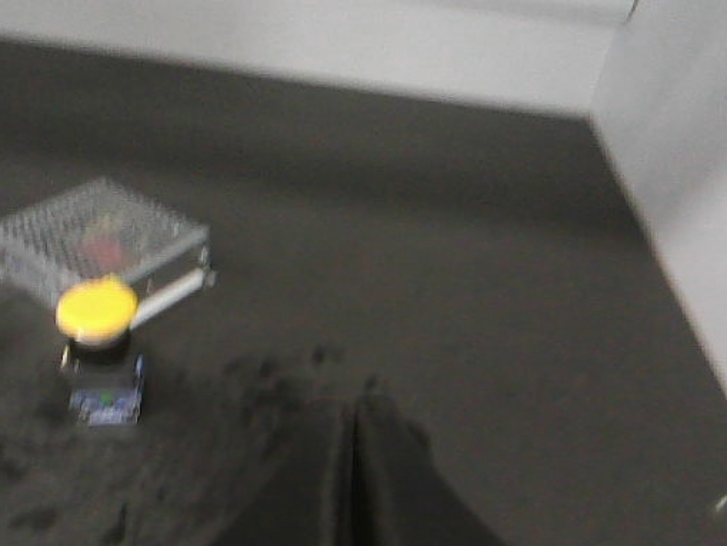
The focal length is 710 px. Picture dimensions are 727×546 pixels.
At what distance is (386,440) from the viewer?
0.100 metres

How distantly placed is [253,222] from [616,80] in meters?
0.466

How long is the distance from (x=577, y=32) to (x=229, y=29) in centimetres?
41.3

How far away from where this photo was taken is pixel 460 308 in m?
0.524

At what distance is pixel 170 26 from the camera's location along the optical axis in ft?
2.826

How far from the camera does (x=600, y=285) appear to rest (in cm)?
57.2

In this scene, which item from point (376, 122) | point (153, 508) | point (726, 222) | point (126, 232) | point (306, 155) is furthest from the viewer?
point (376, 122)

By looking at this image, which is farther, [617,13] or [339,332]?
[617,13]

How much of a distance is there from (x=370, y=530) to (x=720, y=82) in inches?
22.90

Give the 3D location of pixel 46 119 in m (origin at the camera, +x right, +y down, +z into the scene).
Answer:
(-0.312, -0.151, 0.694)

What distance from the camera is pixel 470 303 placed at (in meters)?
0.531

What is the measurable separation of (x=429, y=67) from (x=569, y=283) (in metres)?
0.408

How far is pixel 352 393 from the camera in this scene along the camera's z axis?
437 mm

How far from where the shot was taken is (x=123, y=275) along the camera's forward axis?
44.3cm

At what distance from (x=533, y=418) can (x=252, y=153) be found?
0.388 metres

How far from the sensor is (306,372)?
0.447m

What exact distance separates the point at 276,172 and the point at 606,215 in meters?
0.313

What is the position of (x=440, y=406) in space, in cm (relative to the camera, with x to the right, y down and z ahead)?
(4.8, 8.3, 43.8)

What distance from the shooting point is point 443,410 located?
0.435m

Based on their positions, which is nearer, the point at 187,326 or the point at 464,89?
the point at 187,326

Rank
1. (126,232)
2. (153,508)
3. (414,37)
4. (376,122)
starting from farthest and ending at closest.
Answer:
(414,37)
(376,122)
(126,232)
(153,508)

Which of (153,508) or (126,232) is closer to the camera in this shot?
(153,508)

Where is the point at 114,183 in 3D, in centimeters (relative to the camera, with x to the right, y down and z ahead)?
(-21.5, -7.7, 60.8)
